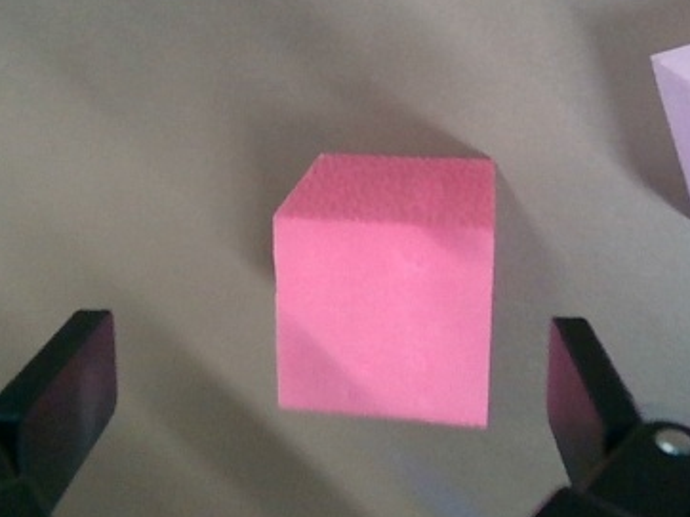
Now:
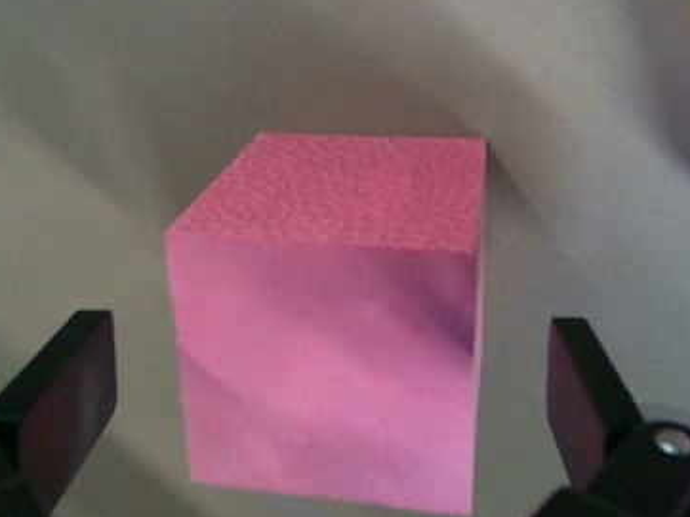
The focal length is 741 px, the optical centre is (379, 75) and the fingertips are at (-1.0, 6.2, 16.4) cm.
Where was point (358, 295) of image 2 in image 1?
[408, 262]
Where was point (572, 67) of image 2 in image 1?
[558, 107]
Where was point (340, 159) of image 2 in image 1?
[387, 171]
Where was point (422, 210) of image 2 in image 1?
[453, 204]
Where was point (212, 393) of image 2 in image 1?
[299, 338]
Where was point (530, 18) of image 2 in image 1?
[528, 70]
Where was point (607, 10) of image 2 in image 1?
[584, 65]
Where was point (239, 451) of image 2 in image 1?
[317, 382]
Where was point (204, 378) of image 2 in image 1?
[294, 327]
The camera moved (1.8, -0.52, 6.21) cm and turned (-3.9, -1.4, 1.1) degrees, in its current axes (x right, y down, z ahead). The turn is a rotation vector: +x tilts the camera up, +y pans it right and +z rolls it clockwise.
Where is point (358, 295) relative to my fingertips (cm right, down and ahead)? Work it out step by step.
Match in image 1: (408, 262)
Lens distortion: small
With the camera's turn undone = (408, 262) rotated by (3.9, 1.4, -1.1) degrees = (429, 209)
Parallax in y = 209 - 295 = -86 px
Pixels from centre = 209 - 75 = 134 px
Depth = (focal length · move down - pixels from centre · move ahead) / parallax = (741 · (-0.52) - 134 · 6.21) / (-86) = (-385.32 - 832.14) / (-86) = -1217.46 / (-86) = 14.2 cm
Right of the camera = (x - centre x) · depth / focal length = (358 - 379) · 14.2 / 741 = -0.4 cm
Down from the camera = (y - centre y) · depth / focal length = (295 - 75) · 14.2 / 741 = 4.2 cm
Offset = (right, down, depth) - fingertips = (-0.4, 4.2, 14.2) - (-1.0, 6.2, 16.4) = (0.6, -2.0, -2.2) cm
Between the fingers? no
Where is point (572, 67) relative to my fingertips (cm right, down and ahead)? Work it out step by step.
Match in image 1: (558, 107)
Lens distortion: small
With the camera's turn undone = (558, 107) rotated by (3.9, 1.4, -1.1) degrees = (577, 53)
Parallax in y = 53 - 67 = -14 px
Pixels from centre = 53 - 75 = -22 px
Depth = (focal length · move down - pixels from centre · move ahead) / parallax = (741 · (-0.52) - (-22) · 6.21) / (-14) = (-385.32 - (-136.62)) / (-14) = -248.7 / (-14) = 17.8 cm
Right of the camera = (x - centre x) · depth / focal length = (572 - 379) · 17.8 / 741 = 4.6 cm
Down from the camera = (y - centre y) · depth / focal length = (67 - 75) · 17.8 / 741 = -0.2 cm
Offset = (right, down, depth) - fingertips = (4.6, -0.2, 17.8) - (-1.0, 6.2, 16.4) = (5.6, -6.4, 1.4) cm
Between the fingers? no
